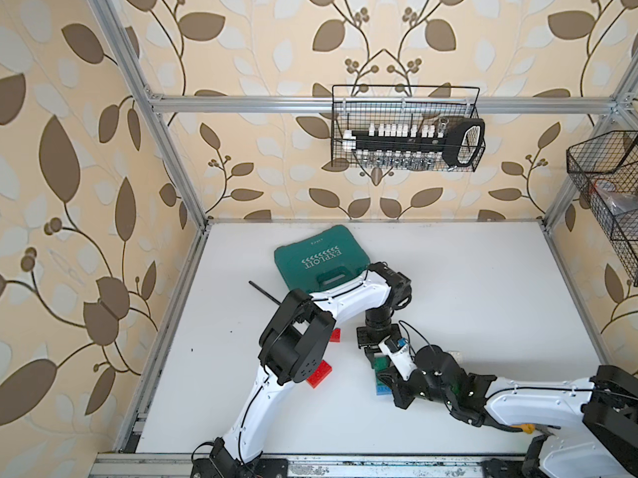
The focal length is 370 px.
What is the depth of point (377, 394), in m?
0.860
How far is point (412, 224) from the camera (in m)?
1.220
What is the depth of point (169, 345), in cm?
97.0
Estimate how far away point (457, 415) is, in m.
0.650
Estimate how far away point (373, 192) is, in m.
1.176
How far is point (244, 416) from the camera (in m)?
0.623
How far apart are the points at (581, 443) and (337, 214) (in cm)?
90.4
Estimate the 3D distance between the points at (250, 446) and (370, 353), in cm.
31.1
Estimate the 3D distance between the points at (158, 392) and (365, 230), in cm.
74.8
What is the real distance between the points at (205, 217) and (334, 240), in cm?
48.4
